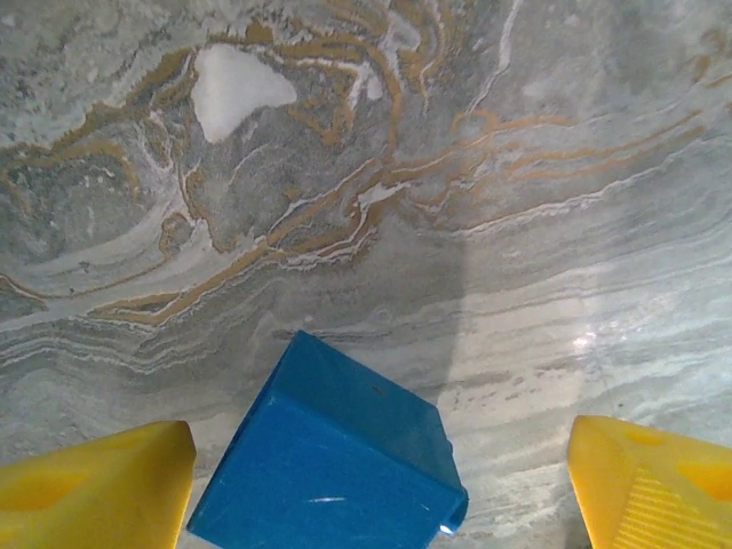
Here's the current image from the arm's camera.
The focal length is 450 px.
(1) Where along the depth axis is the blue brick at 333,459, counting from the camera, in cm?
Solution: roughly 7.5 centimetres
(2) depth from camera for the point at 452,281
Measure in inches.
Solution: roughly 4.0 inches
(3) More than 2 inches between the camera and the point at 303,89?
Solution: yes
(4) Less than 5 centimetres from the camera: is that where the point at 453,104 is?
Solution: no
